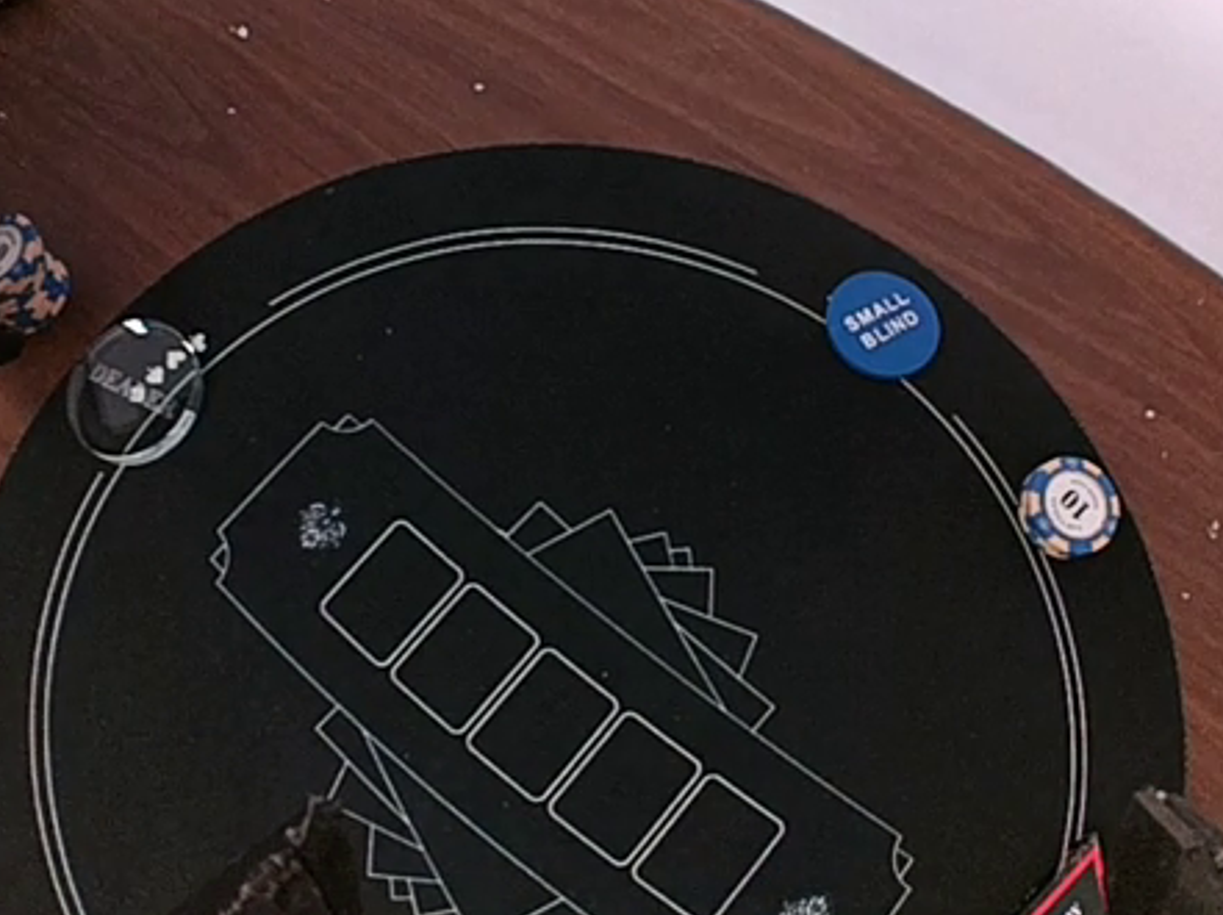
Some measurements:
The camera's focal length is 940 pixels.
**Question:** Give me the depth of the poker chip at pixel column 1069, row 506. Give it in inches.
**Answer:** 13.7

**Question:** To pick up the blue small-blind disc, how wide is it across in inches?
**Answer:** 1.9

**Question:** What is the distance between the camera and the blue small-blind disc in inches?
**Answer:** 15.1

